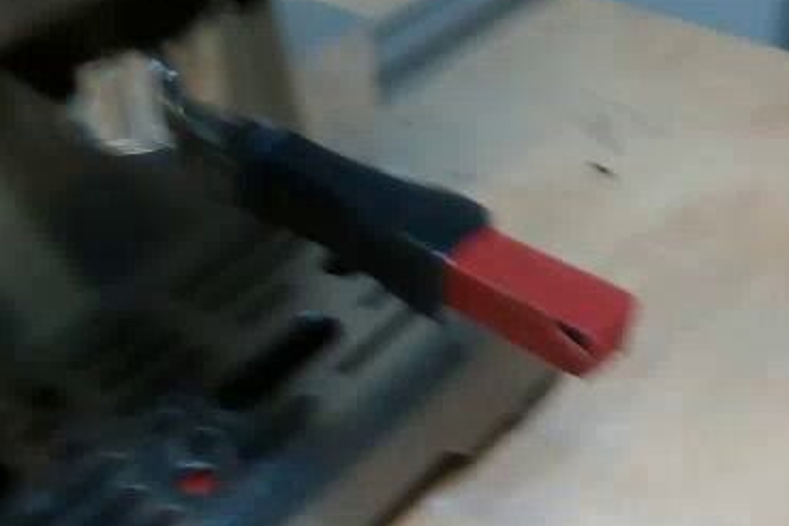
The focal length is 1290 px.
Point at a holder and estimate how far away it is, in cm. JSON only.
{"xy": [328, 202], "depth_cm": 34.6}
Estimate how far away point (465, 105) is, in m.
0.682
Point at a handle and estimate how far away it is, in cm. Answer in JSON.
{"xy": [531, 300], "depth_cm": 31.2}
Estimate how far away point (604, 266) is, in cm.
57.3
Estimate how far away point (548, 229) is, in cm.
59.5
